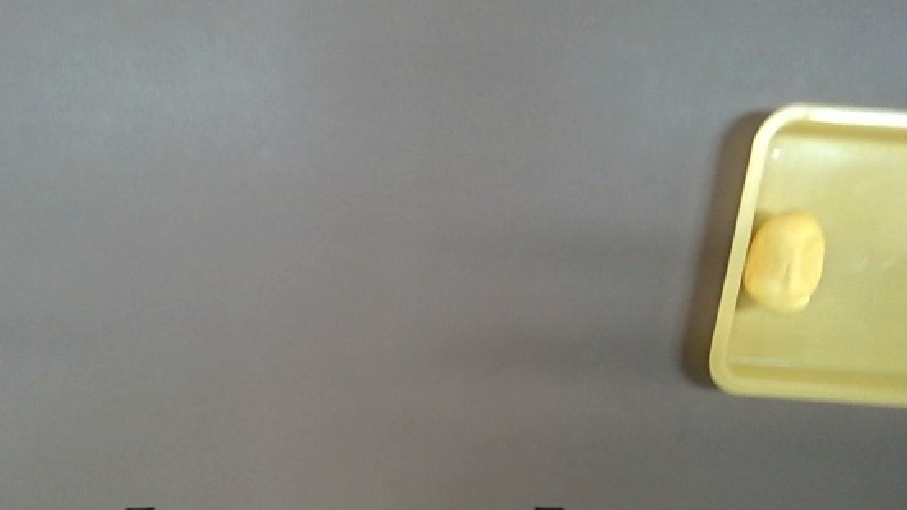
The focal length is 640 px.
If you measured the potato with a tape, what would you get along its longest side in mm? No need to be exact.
It's 90 millimetres long.
